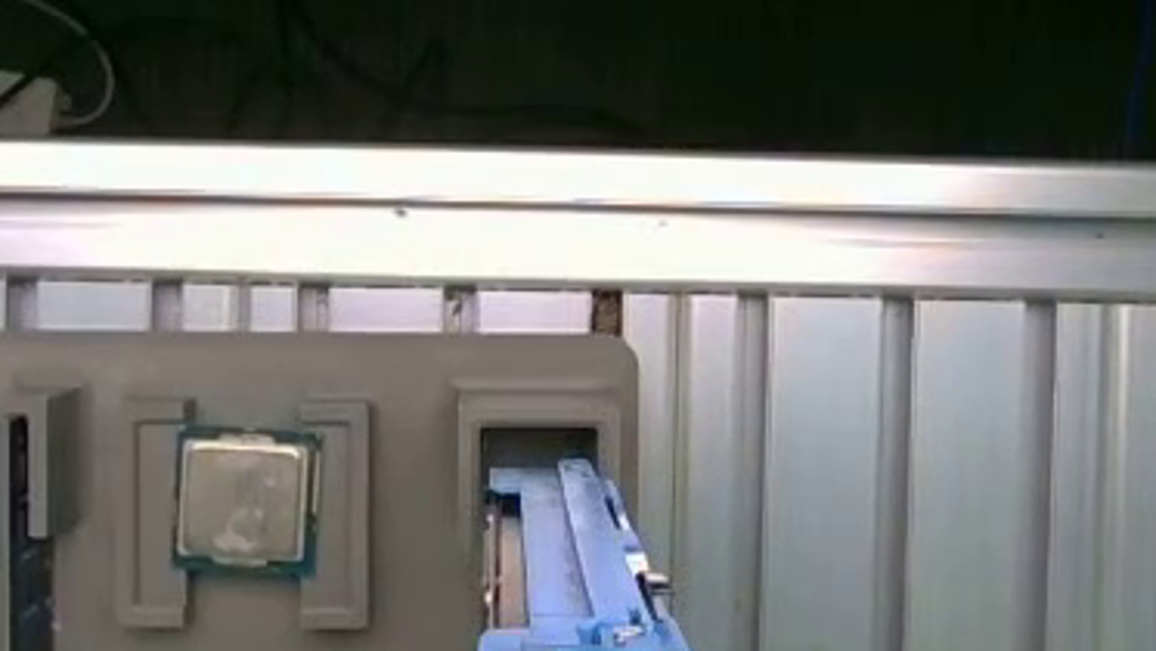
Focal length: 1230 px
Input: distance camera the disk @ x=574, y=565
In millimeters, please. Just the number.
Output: 192
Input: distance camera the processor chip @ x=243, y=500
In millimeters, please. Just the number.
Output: 313
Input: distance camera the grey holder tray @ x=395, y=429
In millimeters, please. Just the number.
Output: 325
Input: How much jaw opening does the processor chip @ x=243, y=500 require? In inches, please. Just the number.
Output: 1.4
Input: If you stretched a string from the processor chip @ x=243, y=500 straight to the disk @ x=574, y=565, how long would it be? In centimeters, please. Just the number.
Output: 14.5
